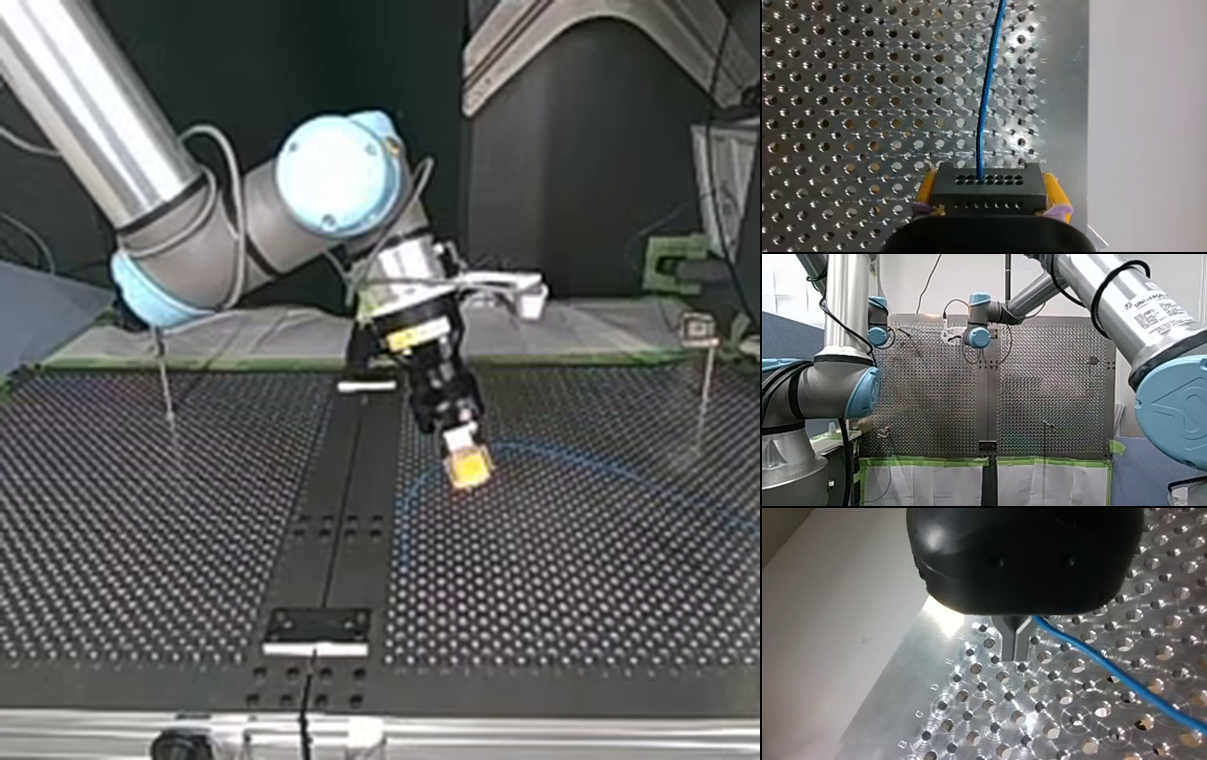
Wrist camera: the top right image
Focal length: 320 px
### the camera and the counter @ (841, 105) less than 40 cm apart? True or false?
True.

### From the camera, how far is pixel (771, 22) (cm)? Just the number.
26.3

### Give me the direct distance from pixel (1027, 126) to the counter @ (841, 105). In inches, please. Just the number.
6.8

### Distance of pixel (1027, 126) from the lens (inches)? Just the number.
12.4

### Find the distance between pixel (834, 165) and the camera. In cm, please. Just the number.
28.0

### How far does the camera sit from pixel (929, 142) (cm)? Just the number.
29.5

